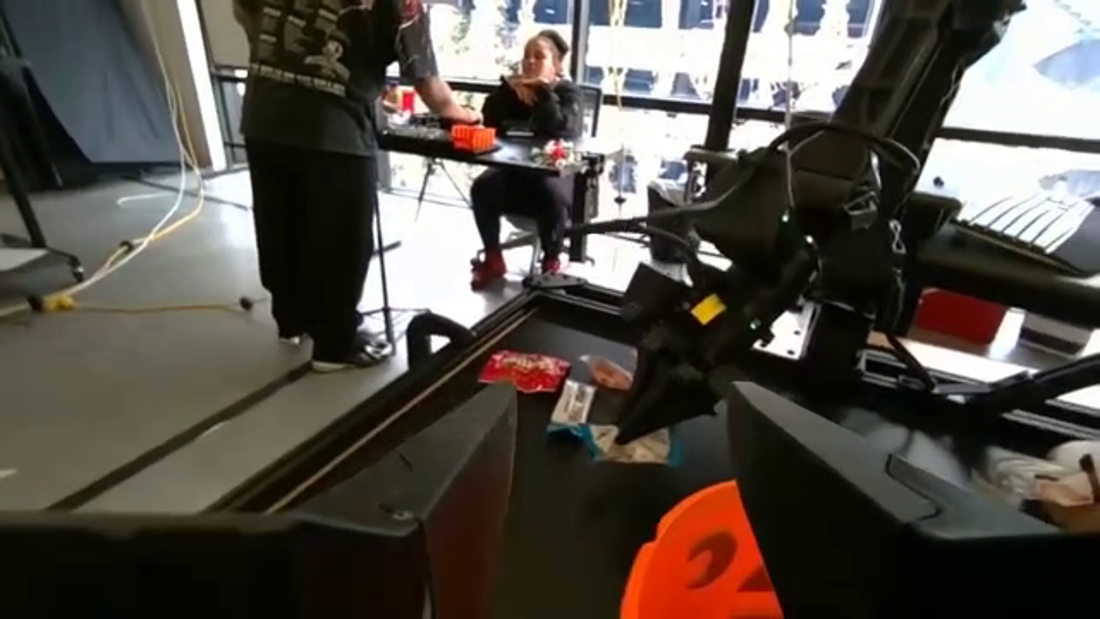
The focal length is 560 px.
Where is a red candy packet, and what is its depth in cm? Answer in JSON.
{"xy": [533, 370], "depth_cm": 58.3}
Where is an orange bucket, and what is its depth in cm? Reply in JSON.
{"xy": [700, 578], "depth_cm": 27.4}
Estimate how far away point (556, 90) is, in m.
2.606
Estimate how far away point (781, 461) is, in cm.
8.3
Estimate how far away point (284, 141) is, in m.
1.582
